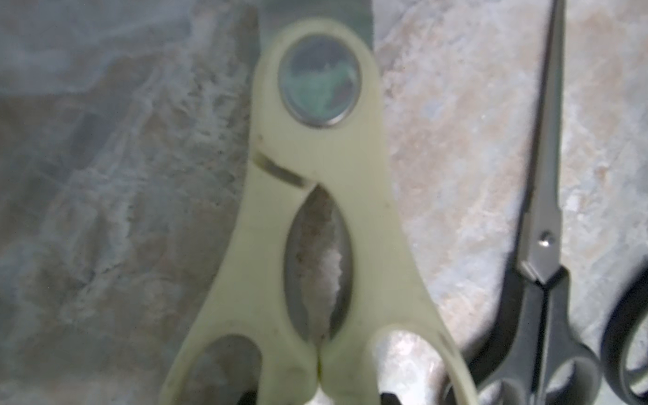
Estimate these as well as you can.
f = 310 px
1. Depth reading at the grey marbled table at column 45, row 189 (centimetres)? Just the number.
7.1
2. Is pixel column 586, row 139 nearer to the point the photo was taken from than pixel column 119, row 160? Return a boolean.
False
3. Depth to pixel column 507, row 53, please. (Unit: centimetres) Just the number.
9.4
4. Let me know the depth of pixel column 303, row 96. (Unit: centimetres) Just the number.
6.8
